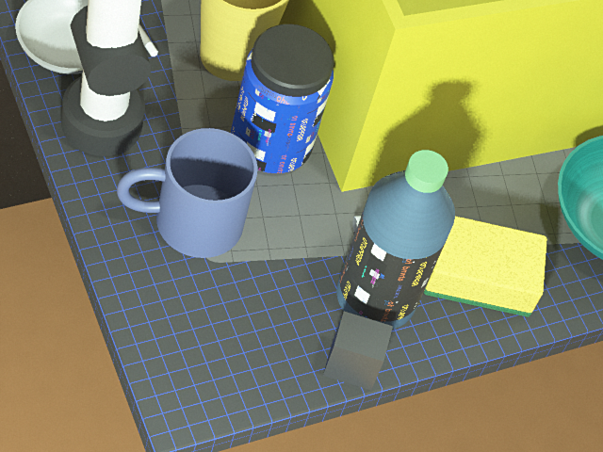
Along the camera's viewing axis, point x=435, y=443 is 2.33 meters out.
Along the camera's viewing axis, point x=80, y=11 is 1.34 meters out.
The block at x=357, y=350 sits 1.30 meters from the camera.
